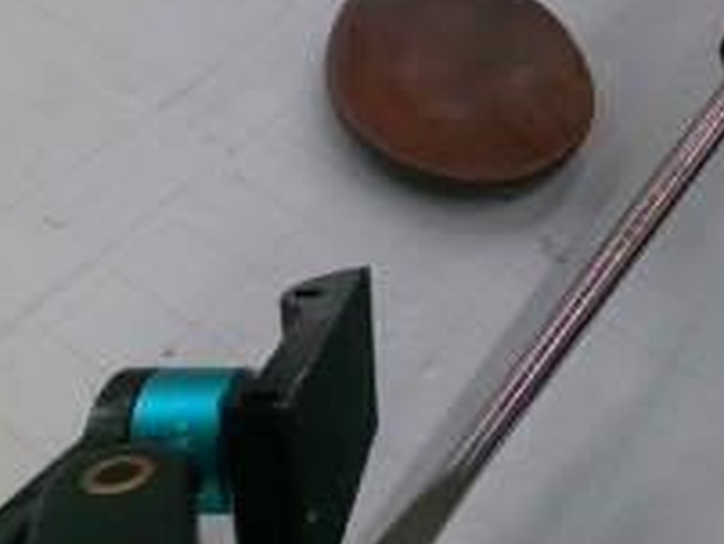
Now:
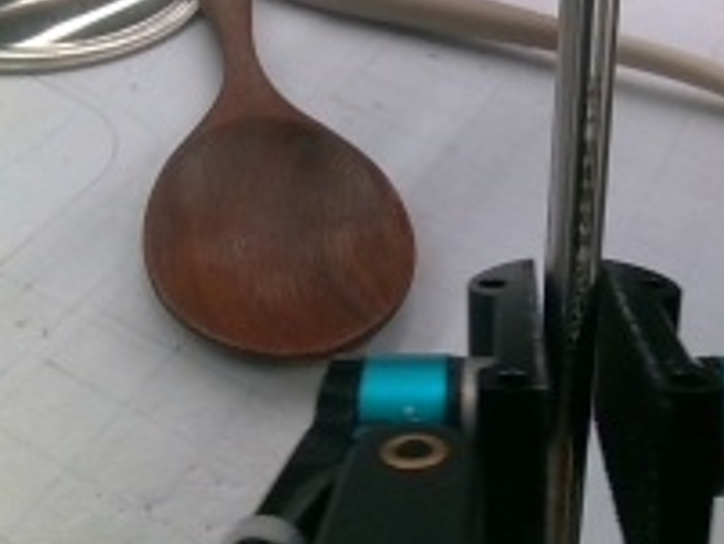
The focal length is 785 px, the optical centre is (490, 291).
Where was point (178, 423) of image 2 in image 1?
[357, 241]
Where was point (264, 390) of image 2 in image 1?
[440, 220]
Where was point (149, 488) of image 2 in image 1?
hidden
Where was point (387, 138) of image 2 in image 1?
[557, 1]
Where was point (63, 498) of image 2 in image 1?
[250, 297]
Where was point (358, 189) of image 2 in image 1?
[535, 34]
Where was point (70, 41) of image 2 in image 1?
out of view
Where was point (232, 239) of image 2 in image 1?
[413, 70]
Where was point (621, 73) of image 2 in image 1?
out of view
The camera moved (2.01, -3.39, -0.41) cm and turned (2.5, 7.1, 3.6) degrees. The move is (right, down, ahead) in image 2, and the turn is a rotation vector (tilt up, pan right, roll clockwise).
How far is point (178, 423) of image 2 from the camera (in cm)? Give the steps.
Match in image 1: (357, 241)
Lens distortion: small
With the camera's turn undone = (357, 241) rotated by (-2.5, -7.1, -3.6) degrees = (253, 286)
Disparity in y = 286 - 423 = -137 px
Pixels from centre = 286 - 291 = -5 px
Depth = (focal length * move down - pixels from centre * move ahead) / disparity = (785 * (-3.39) - (-5) * (-0.41)) / (-137) = (-2661.15 - 2.05) / (-137) = -2663.2 / (-137) = 19.4 cm
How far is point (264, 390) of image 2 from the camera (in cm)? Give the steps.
Match in image 1: (440, 220)
Lens distortion: small
With the camera's turn undone = (440, 220) rotated by (-2.5, -7.1, -3.6) degrees = (338, 260)
Disparity in y = 260 - 390 = -130 px
Pixels from centre = 260 - 291 = -31 px
Depth = (focal length * move down - pixels from centre * move ahead) / disparity = (785 * (-3.39) - (-31) * (-0.41)) / (-130) = (-2661.15 - 12.71) / (-130) = -2673.86 / (-130) = 20.6 cm
